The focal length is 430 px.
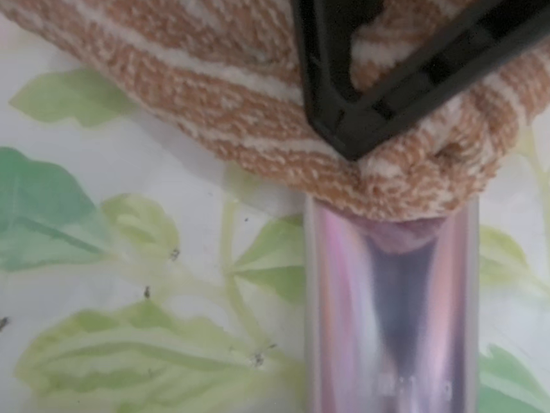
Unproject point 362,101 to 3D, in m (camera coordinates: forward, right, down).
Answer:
(0.082, 0.017, -0.019)

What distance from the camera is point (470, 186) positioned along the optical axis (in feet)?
0.277

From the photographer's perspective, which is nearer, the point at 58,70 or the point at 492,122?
the point at 492,122

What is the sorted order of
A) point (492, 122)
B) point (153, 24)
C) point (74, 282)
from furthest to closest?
1. point (74, 282)
2. point (153, 24)
3. point (492, 122)

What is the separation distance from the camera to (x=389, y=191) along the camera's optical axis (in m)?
0.085

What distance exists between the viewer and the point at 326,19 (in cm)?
7.7

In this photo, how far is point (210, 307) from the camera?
116 mm

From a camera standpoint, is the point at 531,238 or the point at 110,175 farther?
the point at 110,175

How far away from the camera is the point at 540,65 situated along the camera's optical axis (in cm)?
7.4

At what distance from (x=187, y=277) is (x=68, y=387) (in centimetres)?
3.5

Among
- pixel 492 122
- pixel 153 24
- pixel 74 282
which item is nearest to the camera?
pixel 492 122

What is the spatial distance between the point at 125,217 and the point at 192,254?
2.0 centimetres

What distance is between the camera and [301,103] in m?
0.097

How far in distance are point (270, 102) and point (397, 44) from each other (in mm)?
30

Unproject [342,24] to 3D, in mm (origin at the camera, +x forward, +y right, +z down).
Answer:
(80, 13, -31)

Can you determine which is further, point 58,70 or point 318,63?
point 58,70

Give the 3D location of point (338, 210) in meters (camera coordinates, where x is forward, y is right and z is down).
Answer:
(0.093, 0.014, 0.001)

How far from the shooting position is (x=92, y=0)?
4.31 inches

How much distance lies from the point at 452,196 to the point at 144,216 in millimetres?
81

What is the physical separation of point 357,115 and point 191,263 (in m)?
0.059

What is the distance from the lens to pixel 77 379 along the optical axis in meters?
0.120

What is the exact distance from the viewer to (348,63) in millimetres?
86

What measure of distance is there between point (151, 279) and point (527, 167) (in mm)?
102
